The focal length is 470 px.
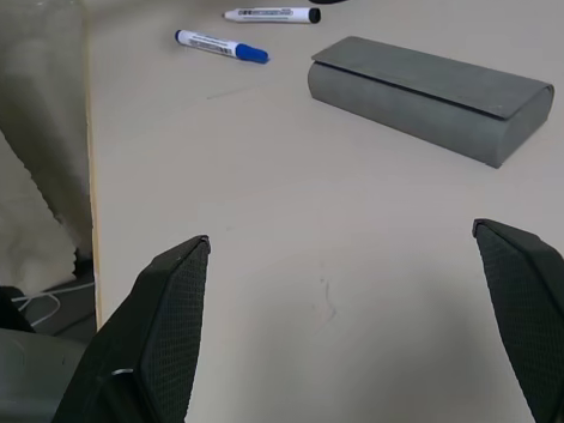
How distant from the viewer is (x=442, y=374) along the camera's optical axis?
0.612 ft

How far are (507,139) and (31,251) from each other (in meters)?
1.287

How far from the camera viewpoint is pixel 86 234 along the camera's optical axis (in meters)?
1.333

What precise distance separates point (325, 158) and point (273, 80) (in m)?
0.115

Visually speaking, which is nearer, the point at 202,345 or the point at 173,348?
the point at 173,348

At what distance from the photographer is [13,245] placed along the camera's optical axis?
124.0cm

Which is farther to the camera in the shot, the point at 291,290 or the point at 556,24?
the point at 556,24

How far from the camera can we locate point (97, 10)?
0.594 metres

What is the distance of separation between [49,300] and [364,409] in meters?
1.269

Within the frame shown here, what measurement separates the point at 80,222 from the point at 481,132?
1244 millimetres

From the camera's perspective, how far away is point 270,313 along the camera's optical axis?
22.3cm

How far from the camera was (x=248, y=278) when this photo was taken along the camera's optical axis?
24.1 centimetres

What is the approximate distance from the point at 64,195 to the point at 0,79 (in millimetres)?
316

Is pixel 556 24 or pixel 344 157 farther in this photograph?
pixel 556 24

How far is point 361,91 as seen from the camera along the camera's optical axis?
0.307 meters

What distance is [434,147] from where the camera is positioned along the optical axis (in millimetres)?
285

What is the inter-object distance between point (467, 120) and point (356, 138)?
0.240ft

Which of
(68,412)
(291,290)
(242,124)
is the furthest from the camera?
(242,124)

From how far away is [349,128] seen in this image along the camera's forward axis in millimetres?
314

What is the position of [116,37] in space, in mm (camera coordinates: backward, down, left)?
(-513, -185, 176)

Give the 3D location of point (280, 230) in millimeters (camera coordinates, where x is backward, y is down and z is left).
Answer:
(-260, 11, 0)

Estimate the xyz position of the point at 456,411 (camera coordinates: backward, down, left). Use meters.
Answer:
(-0.175, 0.077, -0.067)

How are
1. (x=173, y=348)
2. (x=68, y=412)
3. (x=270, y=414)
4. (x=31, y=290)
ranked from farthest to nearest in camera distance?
(x=31, y=290)
(x=270, y=414)
(x=173, y=348)
(x=68, y=412)
